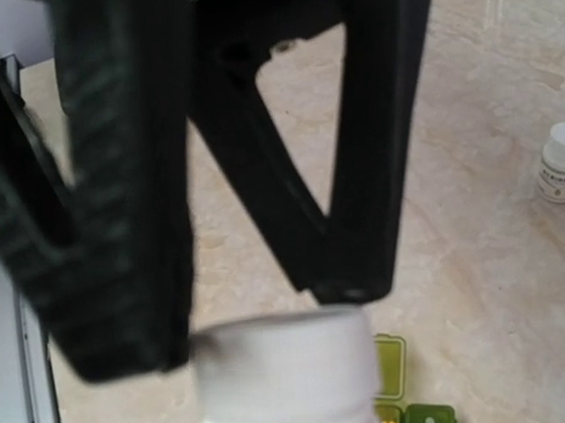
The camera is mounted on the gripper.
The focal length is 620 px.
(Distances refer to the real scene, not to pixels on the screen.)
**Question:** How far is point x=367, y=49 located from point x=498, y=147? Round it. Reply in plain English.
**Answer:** roughly 0.45 metres

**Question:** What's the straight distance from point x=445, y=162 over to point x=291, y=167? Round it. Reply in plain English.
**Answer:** Straight line: 0.42 metres.

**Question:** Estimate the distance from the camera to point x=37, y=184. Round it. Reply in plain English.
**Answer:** Roughly 0.07 metres.

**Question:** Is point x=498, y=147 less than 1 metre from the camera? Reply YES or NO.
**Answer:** YES.

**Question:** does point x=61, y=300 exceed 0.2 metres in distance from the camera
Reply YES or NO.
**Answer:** NO.

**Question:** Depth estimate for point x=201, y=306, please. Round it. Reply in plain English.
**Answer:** Roughly 0.44 metres.

